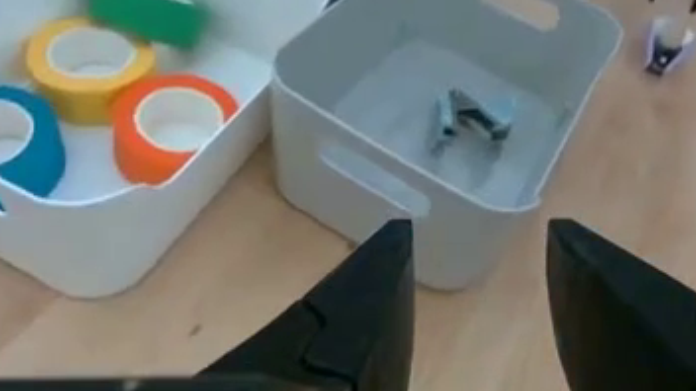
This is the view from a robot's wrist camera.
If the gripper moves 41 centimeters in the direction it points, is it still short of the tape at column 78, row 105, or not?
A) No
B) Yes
A)
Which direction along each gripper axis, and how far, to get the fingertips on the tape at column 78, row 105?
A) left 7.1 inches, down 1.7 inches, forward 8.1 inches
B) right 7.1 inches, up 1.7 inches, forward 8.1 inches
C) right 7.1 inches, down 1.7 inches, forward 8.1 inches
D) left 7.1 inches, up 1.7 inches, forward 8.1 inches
A)
